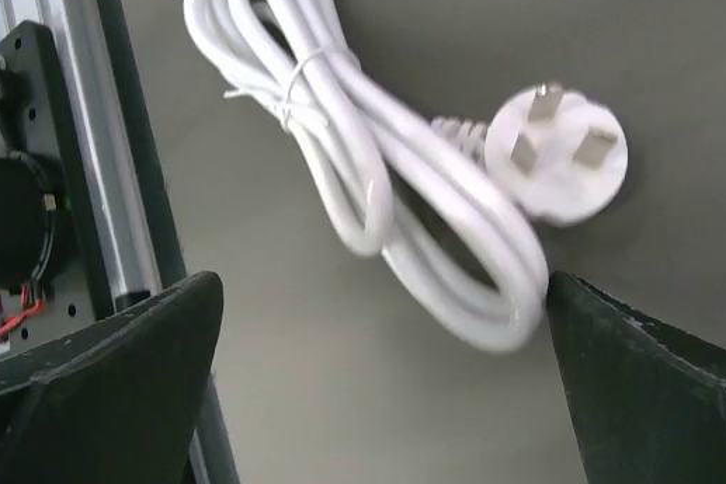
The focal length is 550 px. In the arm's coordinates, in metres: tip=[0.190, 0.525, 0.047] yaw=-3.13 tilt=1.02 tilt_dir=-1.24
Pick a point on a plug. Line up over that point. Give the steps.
Plug: pixel (559, 153)
Spot straight below the gripper: (396, 282)
Offset right in the picture ≈ 0.045 m
Offset up in the picture ≈ 0.033 m
Picture right, in the arm's axes = (cos(yaw), sin(yaw)) = (cos(-3.13), sin(-3.13)) = (-1.000, -0.012)
Picture up, in the arm's axes = (-sin(yaw), cos(yaw)) = (0.012, -1.000)
Move = offset right × picture right + offset up × picture up = 0.045 × (-1.000, -0.012) + 0.033 × (0.012, -1.000) = (-0.045, -0.034) m
Goal = tip + move = (0.190, 0.525) + (-0.045, -0.034) = (0.145, 0.491) m
Distance to move = √((-0.045)² + (-0.034)²) = 0.056 m
Lined up before the move (within 0.02 m)? 0.056 ≥ 0.02, so no
